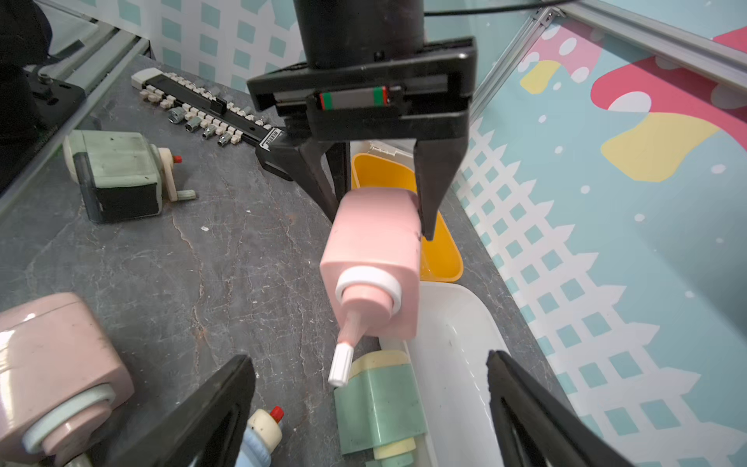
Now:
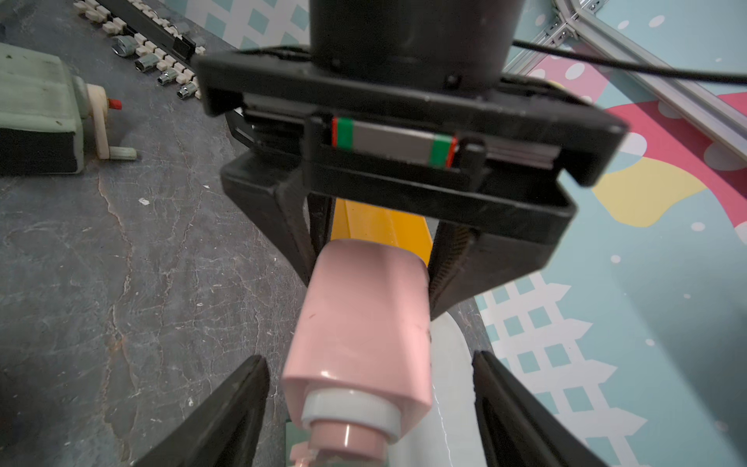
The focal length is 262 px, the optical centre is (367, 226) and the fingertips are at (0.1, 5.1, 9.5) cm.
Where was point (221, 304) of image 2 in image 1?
[270, 300]
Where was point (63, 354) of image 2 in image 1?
[166, 342]
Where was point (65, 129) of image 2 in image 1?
[151, 181]
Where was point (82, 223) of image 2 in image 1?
[166, 249]
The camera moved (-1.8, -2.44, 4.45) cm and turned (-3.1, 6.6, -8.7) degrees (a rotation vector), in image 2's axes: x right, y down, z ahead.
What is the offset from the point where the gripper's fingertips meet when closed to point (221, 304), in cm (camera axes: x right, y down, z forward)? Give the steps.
In image 1: (270, 300)
Lens distortion: small
Without the rotation = (270, 300) rotated by (3.1, -6.6, 8.7) degrees = (226, 270)
Disparity in y = 270 - 304 = -34 px
Pixels from centre = 270 - 226 = 44 px
Depth = (focal length × move down - pixels from centre × move ahead) / disparity = (262 × (-2.44) - 44 × 4.45) / (-34) = (-639.28 - 195.8) / (-34) = -835.08 / (-34) = 24.6 cm
Right of the camera ≈ -13.8 cm
Down from the camera ≈ 6.8 cm
Offset = (right, down, depth) - fingertips = (-13.8, 6.8, 24.6) - (0.1, 5.1, 9.5) = (-13.9, 1.7, 15.1) cm
Is that point where the fingertips would close? no
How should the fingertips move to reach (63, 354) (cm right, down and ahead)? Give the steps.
In image 1: (166, 342)
Lens distortion: small
Without the rotation = (166, 342) rotated by (3.1, -6.6, 8.7) degrees = (102, 300)
Disparity in y = 300 - 354 = -54 px
Pixels from centre = 300 - 226 = 74 px
Depth = (focal length × move down - pixels from centre × move ahead) / disparity = (262 × (-2.44) - 74 × 4.45) / (-54) = (-639.28 - 329.3) / (-54) = -968.58 / (-54) = 17.9 cm
Right of the camera ≈ -20.9 cm
Down from the camera ≈ 8.3 cm
Offset = (right, down, depth) - fingertips = (-20.9, 8.3, 17.9) - (0.1, 5.1, 9.5) = (-21.0, 3.2, 8.4) cm
Is that point where the fingertips would close? no
